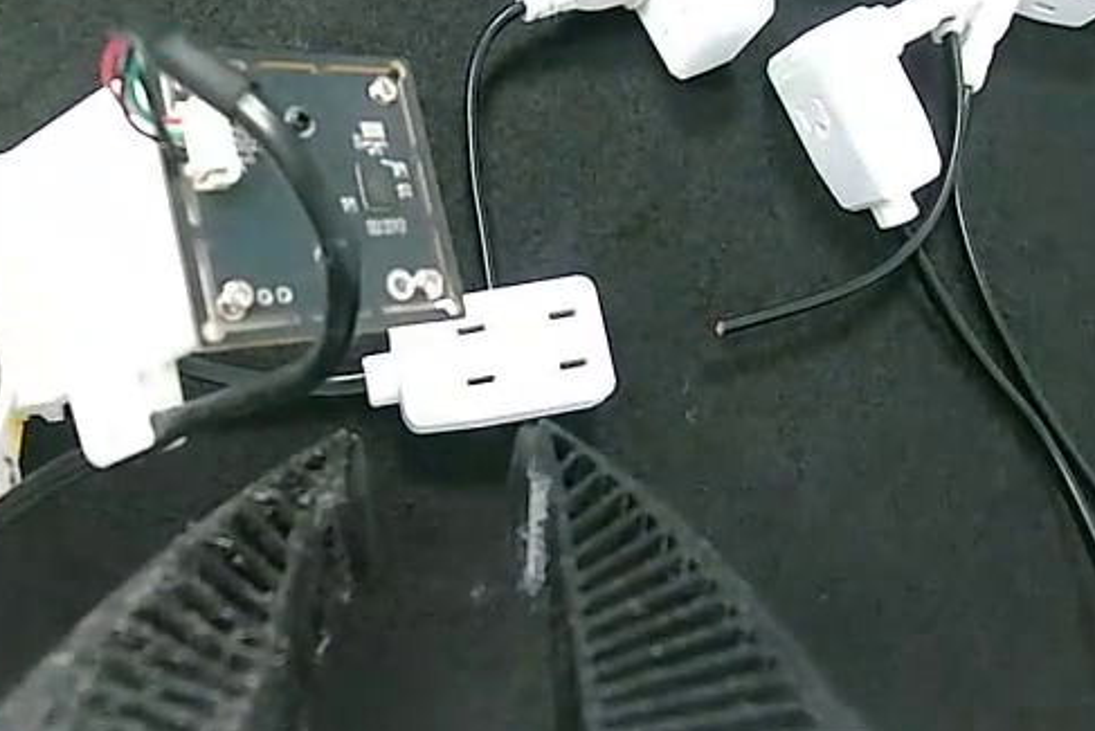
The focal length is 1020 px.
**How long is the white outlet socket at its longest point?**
0.057 metres.

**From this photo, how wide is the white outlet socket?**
0.031 metres.

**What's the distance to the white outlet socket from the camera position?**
0.236 metres.

